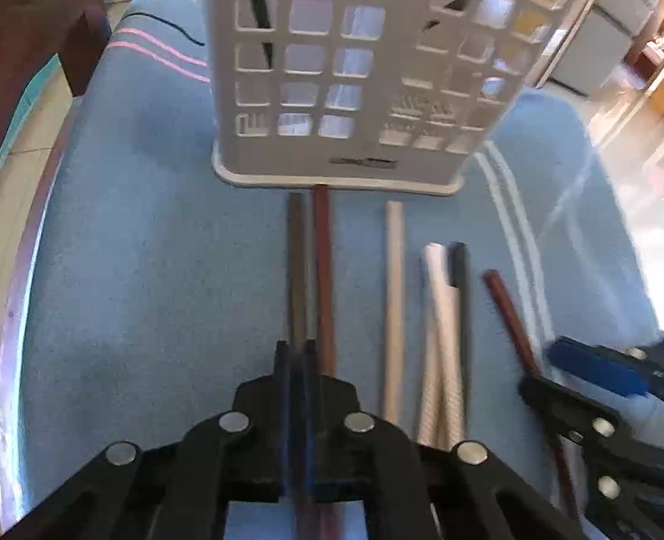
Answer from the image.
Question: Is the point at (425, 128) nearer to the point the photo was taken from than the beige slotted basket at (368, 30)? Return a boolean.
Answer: false

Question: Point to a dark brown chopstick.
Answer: (297, 259)

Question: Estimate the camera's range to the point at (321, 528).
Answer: It's 10.6 centimeters away.

